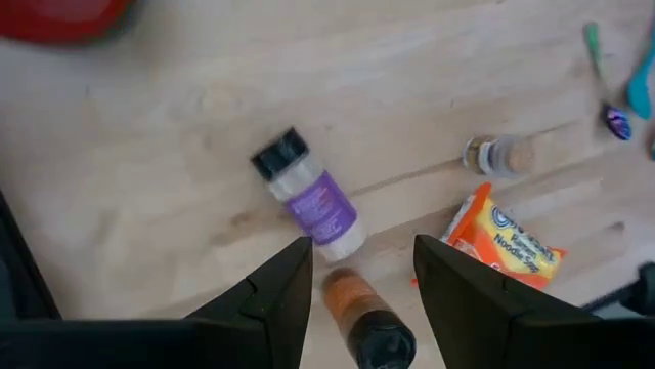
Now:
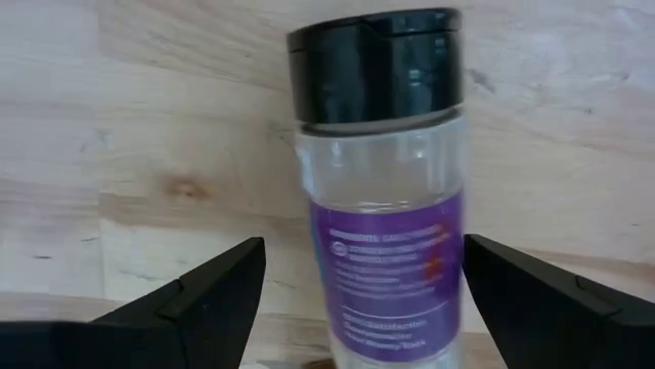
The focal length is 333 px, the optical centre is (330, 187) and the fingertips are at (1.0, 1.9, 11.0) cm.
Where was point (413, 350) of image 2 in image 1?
[339, 230]
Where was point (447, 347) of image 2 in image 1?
[355, 223]
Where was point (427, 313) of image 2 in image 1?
[335, 214]
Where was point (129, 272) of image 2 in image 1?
[232, 265]
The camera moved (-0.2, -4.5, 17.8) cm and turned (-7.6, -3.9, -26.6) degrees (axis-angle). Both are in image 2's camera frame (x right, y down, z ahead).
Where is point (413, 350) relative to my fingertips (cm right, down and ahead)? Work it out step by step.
Match in image 1: (339, 230)
Lens distortion: small
Without the rotation = (339, 230) rotated by (7.6, 3.9, 26.6) degrees = (351, 192)
Disparity in y = 192 − 350 = -158 px
Pixels from centre = 192 − 187 = 5 px
Depth = (focal length × move down − pixels from centre × move ahead) / disparity = (333 × (-4.5) − 5 × 17.8) / (-158) = (-1498.5 − 89) / (-158) = -1587.5 / (-158) = 10.0 cm
Right of the camera = (x − centre x) × depth / focal length = (413 − 330) × 10.0 / 333 = 2.5 cm
Down from the camera = (y − centre y) × depth / focal length = (350 − 187) × 10.0 / 333 = 4.9 cm
Offset = (right, down, depth) − fingertips = (2.5, 4.9, 10.0) − (1.0, 1.9, 11.0) = (1.5, 3.0, -1.0) cm
Would the fingertips close on that exact spot? no
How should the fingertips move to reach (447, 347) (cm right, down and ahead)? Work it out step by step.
Match in image 1: (355, 223)
Lens distortion: small
Without the rotation = (355, 223) rotated by (7.6, 3.9, 26.6) degrees = (368, 193)
Disparity in y = 193 − 347 = -154 px
Pixels from centre = 193 − 187 = 6 px
Depth = (focal length × move down − pixels from centre × move ahead) / disparity = (333 × (-4.5) − 6 × 17.8) / (-154) = (-1498.5 − 106.8) / (-154) = -1605.3 / (-154) = 10.4 cm
Right of the camera = (x − centre x) × depth / focal length = (447 − 330) × 10.4 / 333 = 3.7 cm
Down from the camera = (y − centre y) × depth / focal length = (347 − 187) × 10.4 / 333 = 5.0 cm
Offset = (right, down, depth) − fingertips = (3.7, 5.0, 10.4) − (1.0, 1.9, 11.0) = (2.7, 3.1, -0.6) cm
Would the fingertips close on that exact spot? no
